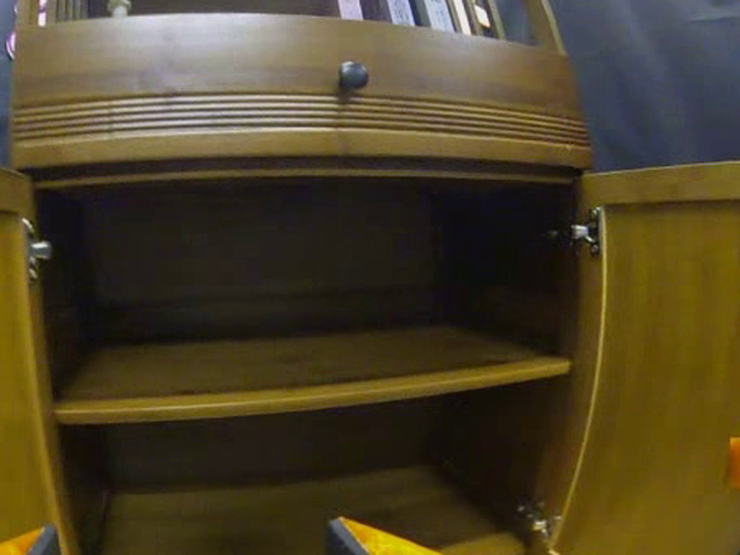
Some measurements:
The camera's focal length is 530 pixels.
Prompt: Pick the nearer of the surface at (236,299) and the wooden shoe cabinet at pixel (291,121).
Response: Going with the wooden shoe cabinet at pixel (291,121).

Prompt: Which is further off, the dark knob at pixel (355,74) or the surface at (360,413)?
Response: Looks like the surface at (360,413).

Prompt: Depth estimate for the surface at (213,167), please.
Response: Roughly 0.381 m from the viewpoint.

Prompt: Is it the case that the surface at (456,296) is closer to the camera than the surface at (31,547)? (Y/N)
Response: N

